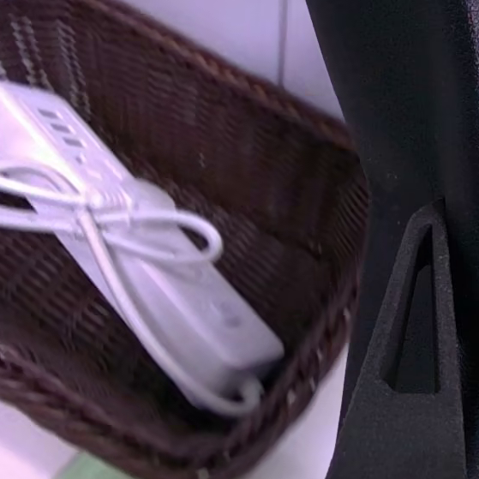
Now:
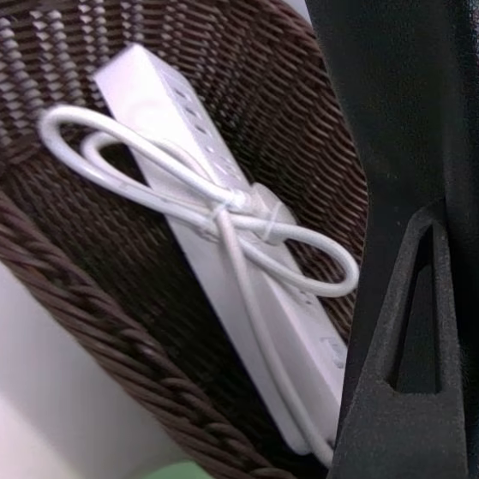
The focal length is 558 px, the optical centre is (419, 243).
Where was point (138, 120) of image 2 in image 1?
[8, 149]
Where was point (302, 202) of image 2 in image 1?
[194, 182]
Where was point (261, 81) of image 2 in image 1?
[126, 80]
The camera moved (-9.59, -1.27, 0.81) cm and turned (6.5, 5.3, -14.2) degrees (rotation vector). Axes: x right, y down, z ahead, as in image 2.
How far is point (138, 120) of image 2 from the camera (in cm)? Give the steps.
Match in image 1: (8, 149)
Lens distortion: too large to triangulate
Depth by eye ≈ 28.7 cm
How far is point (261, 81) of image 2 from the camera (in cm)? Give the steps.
Match in image 1: (126, 80)
Lens distortion: small
Corrected for the turn = (126, 80) rotated by (-6.5, -5.3, 14.2) degrees = (112, 66)
Disparity in x = 112 - 261 = -149 px
Pixels from centre = 112 - 419 = -307 px
Depth = (focal length × move right - pixels from centre × move ahead) / disparity = (558 × (-9.59) - (-307) × 0.81) / (-149) = (-5351.22 - (-248.67)) / (-149) = -5102.55 / (-149) = 34.2 cm
